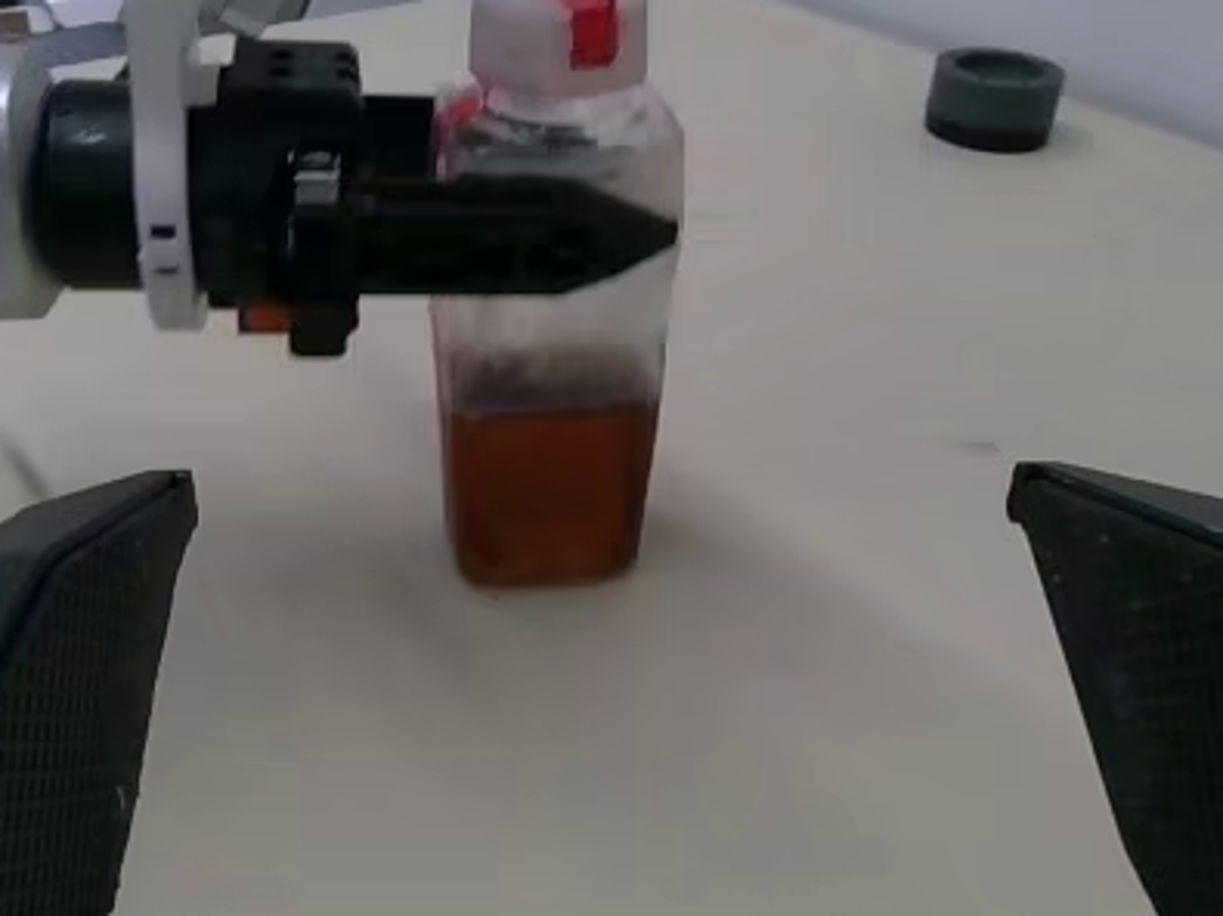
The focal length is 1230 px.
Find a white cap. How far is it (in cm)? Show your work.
Position in the image: (555, 29)
Edges: (472, 32), (645, 32)
Apparent size = 645 − 472 = 173 px
True size ≈ 4.0 cm
Distance from the camera = focal length × true size ÷ apparent size = 1230 × 4.0 ÷ 173 = 28.4 cm
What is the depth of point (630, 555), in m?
0.343
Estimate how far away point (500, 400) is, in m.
0.303
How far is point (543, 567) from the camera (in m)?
0.335
